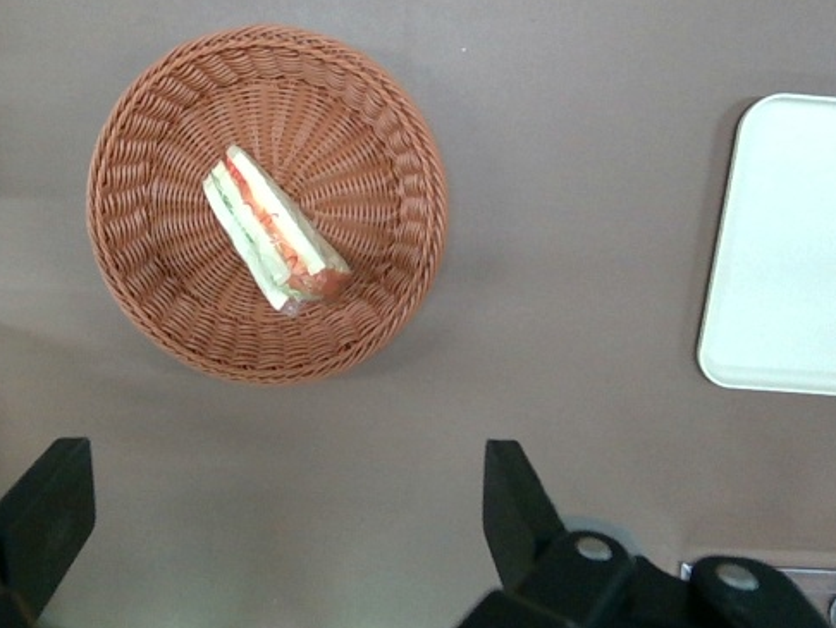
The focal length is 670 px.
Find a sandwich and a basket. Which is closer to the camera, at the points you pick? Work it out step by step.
Sandwich: at (274, 233), depth: about 49.9 cm
Basket: at (159, 262), depth: about 59.0 cm
Depths: 49.9 < 59.0
Answer: sandwich
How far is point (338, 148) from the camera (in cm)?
57.3
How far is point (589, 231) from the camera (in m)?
0.592
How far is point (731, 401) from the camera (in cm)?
61.9
